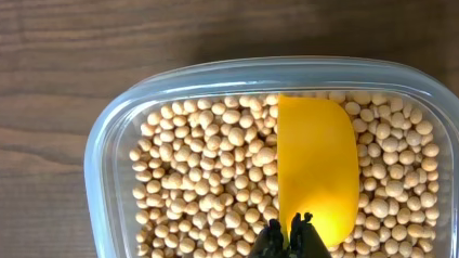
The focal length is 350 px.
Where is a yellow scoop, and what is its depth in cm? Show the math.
Location: (317, 150)
Endpoints: (278, 171), (357, 170)
Apparent span = √((357 - 278)² + (171 - 170)²) = 79 px
Physical span ≈ 3.0 cm
Distance = focal length × physical span / apparent span = 350 × 3.0 / 79 = 13.3 cm
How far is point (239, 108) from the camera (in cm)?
15.4
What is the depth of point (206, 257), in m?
0.166
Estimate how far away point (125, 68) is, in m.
0.213
